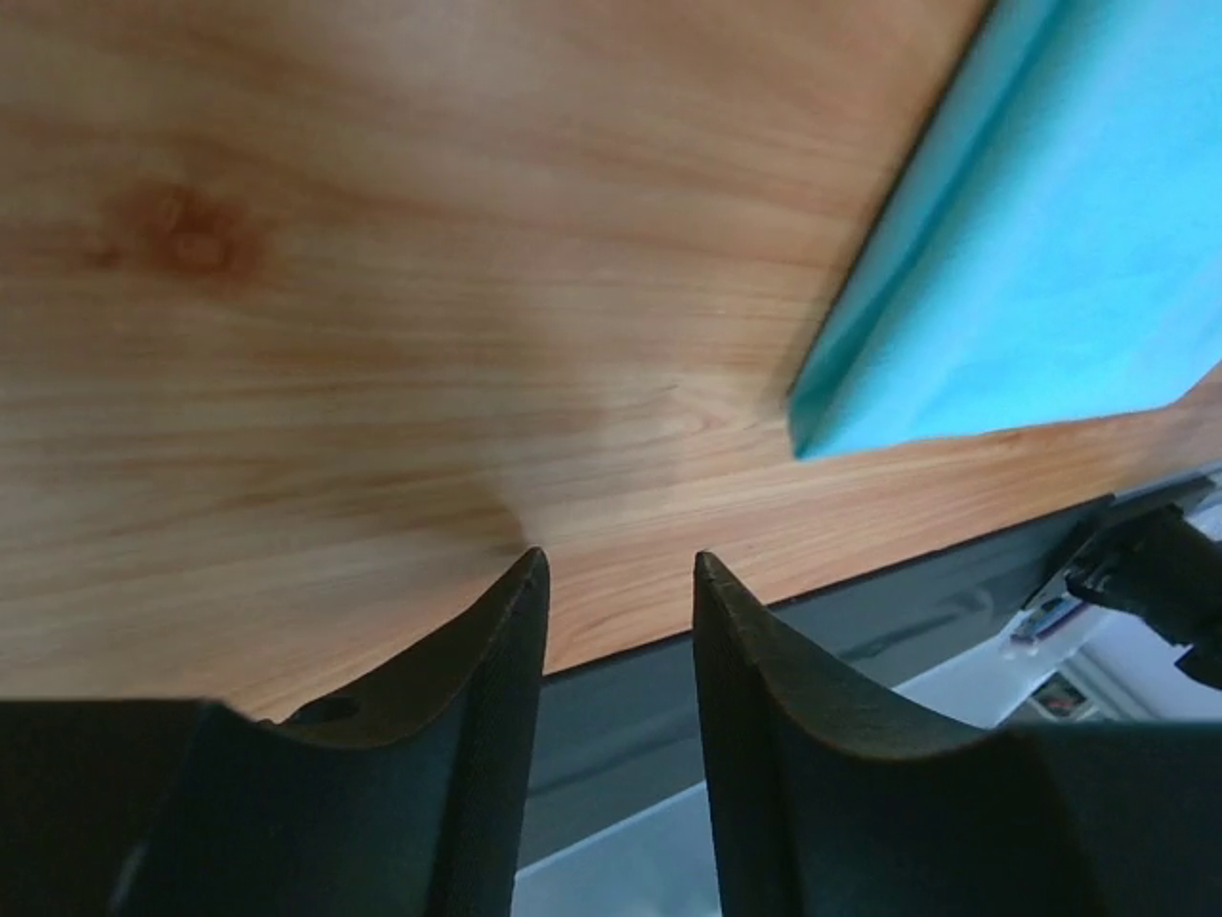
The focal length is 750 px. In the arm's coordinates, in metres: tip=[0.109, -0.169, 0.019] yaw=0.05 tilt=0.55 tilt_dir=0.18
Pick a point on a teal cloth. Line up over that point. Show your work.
Teal cloth: at (1037, 277)
Where the gripper would land: (587, 524)
Offset right in the image ≈ 0.099 m
Offset up in the image ≈ 0.038 m
Image right, in the arm's axes = (cos(yaw), sin(yaw)) = (cos(0.05), sin(0.05)) = (0.999, 0.050)
Image up, in the arm's axes = (-sin(yaw), cos(yaw)) = (-0.050, 0.999)
Move = offset right · image right + offset up · image up = 0.099 · (0.999, 0.050) + 0.038 · (-0.050, 0.999) = (0.097, 0.043) m
New position = tip + move = (0.109, -0.169) + (0.097, 0.043) = (0.206, -0.126) m
Length of the move = √(0.097² + 0.043²) = 0.106 m
Already lined up (within 0.02 m)? 0.106 ≥ 0.02, so no
